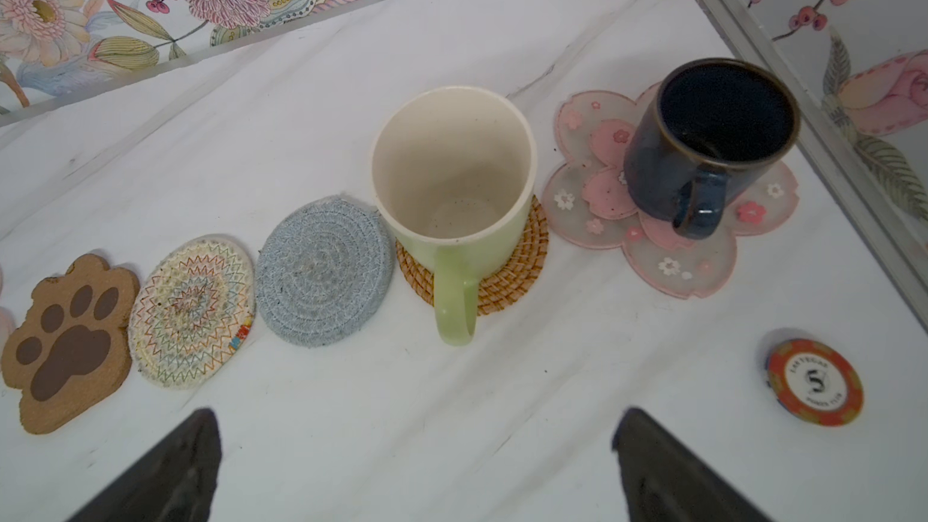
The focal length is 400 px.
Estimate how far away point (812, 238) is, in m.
0.245
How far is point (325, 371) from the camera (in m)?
0.275
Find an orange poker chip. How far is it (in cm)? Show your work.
Location: (815, 382)
Edges: (787, 409), (841, 355)
Apparent span = sqrt((841 - 787)**2 + (409 - 355)**2) = 76 px
True span ~ 4.0 cm
Distance = focal length * true span / apparent span = 400 * 4.0 / 76 = 21.1 cm
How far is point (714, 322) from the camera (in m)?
0.239
